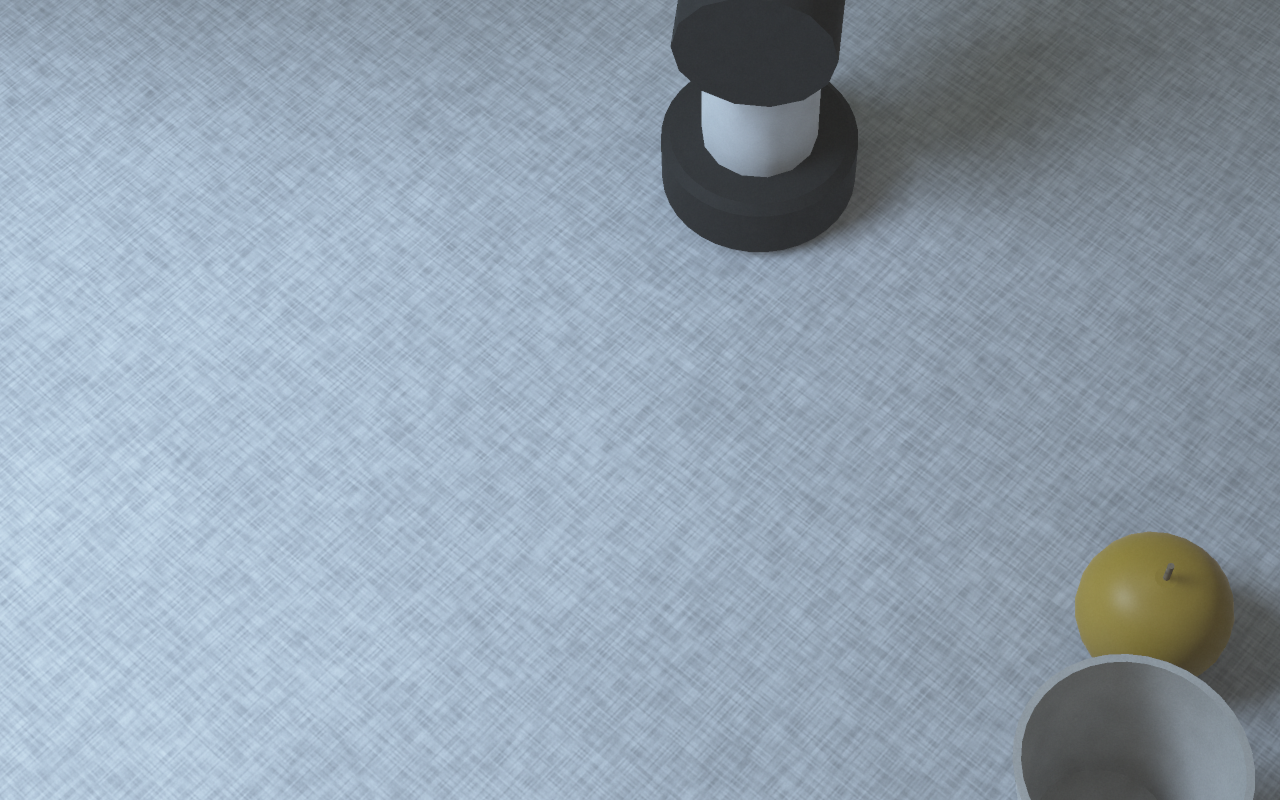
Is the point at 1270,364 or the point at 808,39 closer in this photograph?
the point at 808,39

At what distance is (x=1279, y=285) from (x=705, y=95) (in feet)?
0.869

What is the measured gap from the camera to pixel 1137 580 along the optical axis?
840 mm

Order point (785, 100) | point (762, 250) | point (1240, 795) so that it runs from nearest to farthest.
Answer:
1. point (1240, 795)
2. point (785, 100)
3. point (762, 250)

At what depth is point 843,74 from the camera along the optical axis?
3.401 feet

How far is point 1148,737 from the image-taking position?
830mm

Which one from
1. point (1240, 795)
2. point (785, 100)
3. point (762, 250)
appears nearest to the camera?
point (1240, 795)

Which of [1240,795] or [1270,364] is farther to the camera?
[1270,364]

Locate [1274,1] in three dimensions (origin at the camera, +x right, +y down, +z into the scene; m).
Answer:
(0.300, -0.188, 1.051)

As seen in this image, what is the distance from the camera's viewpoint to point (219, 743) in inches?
34.49

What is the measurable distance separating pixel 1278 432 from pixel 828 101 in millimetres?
241

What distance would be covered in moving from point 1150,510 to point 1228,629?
0.271ft

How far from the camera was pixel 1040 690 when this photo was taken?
794mm

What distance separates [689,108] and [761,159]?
50 mm

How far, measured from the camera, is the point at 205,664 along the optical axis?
893mm

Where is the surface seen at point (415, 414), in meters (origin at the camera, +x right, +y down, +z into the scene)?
(-0.096, 0.006, 0.950)

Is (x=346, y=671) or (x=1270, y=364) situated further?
(x=1270, y=364)

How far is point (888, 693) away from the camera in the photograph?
878mm

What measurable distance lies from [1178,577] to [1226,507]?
89 mm

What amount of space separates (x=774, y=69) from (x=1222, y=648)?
28.4 centimetres

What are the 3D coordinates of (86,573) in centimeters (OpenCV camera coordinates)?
(-22.8, 7.1, 91.6)

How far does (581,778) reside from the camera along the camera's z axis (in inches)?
34.02

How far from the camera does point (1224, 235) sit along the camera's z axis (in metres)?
0.984
